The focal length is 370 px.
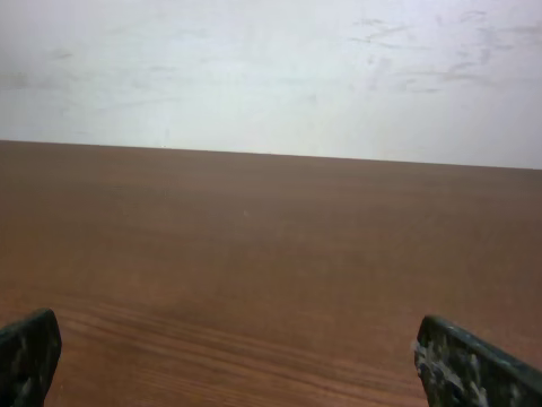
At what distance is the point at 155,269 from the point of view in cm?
38.1

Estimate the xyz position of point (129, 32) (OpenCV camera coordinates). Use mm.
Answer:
(-236, -285, 588)

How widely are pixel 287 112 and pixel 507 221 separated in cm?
33.8

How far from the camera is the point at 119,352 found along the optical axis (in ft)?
0.953

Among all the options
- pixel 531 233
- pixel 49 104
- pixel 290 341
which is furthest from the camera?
pixel 49 104

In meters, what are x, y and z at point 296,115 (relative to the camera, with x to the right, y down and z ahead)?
(0.040, -0.142, 0.602)

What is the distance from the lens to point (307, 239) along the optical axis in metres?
0.426

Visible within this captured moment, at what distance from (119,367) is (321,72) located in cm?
47.4

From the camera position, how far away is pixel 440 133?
57.3cm

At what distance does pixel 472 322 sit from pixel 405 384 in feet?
0.305

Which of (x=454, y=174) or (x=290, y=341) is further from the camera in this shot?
(x=454, y=174)

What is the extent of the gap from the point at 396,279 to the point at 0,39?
30.86 inches

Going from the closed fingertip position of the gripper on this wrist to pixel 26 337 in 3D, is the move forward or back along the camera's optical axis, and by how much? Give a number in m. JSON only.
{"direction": "back", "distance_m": 0.018}

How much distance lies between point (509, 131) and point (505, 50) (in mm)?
115

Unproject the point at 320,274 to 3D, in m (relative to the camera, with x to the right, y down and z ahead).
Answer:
(0.048, 0.071, 0.373)

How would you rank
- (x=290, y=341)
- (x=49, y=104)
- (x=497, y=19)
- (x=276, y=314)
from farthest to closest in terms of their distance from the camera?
(x=49, y=104) > (x=497, y=19) > (x=276, y=314) > (x=290, y=341)

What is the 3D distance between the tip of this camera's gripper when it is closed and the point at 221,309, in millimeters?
249

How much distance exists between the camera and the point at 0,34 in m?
0.636

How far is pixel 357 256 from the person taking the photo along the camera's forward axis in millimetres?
399

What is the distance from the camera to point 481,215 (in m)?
0.465

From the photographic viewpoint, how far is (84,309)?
33.1 cm

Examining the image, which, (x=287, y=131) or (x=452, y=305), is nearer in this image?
(x=452, y=305)

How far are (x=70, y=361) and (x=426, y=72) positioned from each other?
0.553 meters

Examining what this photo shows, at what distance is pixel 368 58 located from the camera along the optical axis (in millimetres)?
540

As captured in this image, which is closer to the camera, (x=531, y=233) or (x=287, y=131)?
(x=531, y=233)

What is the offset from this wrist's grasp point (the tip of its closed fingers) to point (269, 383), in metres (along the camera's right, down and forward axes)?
(0.006, 0.098, 0.174)

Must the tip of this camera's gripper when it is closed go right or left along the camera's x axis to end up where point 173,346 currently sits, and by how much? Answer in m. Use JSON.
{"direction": "left", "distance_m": 0.073}
